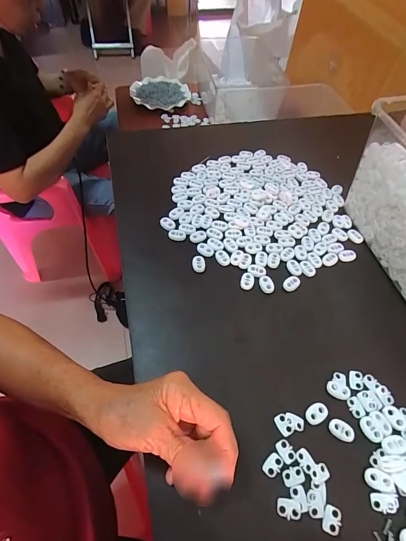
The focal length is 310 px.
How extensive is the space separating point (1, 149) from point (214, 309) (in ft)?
2.51

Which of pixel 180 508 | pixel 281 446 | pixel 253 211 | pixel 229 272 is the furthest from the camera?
pixel 253 211

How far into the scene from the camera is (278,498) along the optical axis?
258 millimetres

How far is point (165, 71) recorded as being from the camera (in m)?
1.23

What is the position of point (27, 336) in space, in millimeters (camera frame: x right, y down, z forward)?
(-185, 70, 325)

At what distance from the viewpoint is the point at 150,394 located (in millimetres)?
239

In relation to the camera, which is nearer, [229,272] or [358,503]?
[358,503]

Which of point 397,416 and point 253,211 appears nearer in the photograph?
point 397,416

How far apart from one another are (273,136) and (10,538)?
2.184 feet

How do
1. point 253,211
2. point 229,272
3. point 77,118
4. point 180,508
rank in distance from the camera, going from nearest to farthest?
1. point 180,508
2. point 229,272
3. point 253,211
4. point 77,118

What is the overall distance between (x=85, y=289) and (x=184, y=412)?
1040mm

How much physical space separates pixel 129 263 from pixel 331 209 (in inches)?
11.57

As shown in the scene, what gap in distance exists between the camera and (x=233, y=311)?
0.37 metres

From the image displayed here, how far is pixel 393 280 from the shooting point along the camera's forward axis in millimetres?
382

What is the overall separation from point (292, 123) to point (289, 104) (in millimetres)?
343

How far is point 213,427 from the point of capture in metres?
0.23

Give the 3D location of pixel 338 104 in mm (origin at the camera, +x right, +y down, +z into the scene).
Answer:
(367, -452, 835)

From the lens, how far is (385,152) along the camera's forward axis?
0.36m

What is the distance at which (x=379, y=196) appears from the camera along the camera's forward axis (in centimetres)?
37.5

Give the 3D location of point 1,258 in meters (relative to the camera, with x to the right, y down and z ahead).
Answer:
(-0.751, -0.046, 1.148)

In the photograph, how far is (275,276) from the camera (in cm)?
37.6

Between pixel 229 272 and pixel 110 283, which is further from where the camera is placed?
pixel 110 283

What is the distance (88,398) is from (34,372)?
0.251ft
